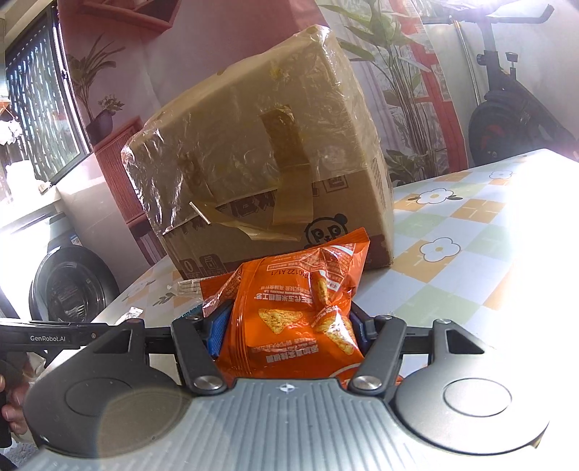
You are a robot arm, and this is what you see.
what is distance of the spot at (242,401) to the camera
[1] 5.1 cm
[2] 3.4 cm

1

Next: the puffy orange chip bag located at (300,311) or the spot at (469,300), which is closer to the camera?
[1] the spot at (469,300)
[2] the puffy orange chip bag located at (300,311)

2

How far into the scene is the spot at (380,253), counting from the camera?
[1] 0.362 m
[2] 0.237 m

2

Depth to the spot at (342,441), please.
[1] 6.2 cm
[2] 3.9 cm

2

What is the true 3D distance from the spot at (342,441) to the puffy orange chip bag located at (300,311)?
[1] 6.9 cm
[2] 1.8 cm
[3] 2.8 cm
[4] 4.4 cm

1

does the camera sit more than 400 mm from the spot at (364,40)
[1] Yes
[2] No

1

